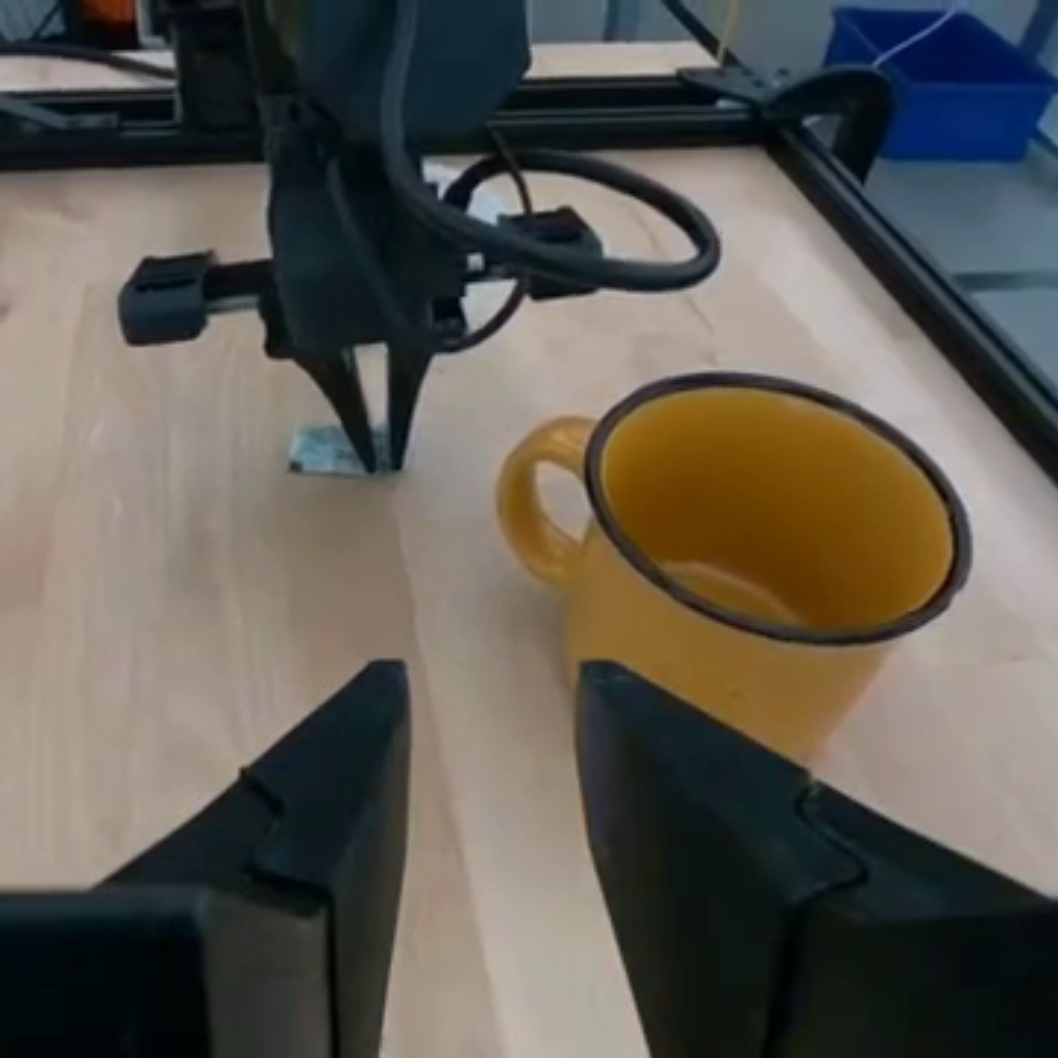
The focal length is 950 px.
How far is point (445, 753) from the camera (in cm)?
31.9
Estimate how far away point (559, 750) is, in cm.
32.2
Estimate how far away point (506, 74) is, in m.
0.258
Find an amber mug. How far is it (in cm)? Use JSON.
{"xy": [774, 553], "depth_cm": 34.9}
